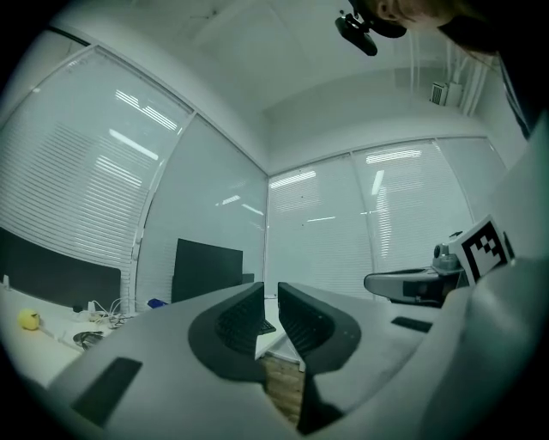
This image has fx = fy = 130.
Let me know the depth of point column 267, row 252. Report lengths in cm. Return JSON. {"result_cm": 159.2}
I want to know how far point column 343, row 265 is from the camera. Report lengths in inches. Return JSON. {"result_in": 44.1}
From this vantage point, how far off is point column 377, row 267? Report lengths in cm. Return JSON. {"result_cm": 95.6}
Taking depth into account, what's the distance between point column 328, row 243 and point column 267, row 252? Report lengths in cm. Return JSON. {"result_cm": 74.0}
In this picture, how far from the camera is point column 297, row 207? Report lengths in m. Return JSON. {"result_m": 1.556}
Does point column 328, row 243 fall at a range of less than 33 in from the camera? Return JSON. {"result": false}
